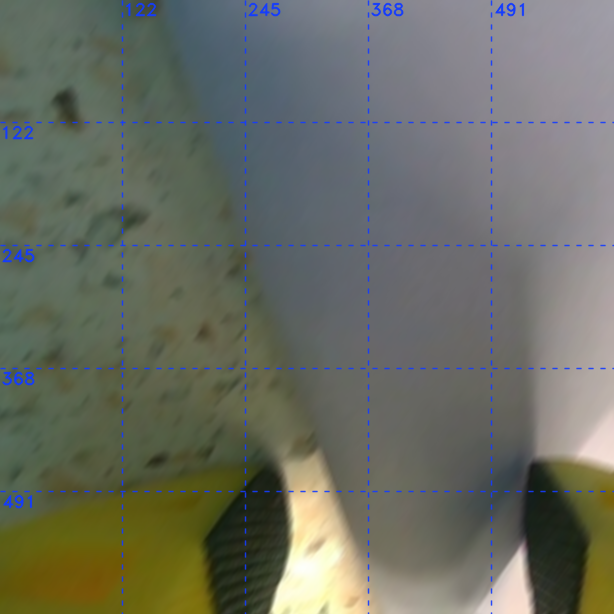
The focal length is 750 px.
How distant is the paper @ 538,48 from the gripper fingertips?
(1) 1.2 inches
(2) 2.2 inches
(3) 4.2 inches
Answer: (2)
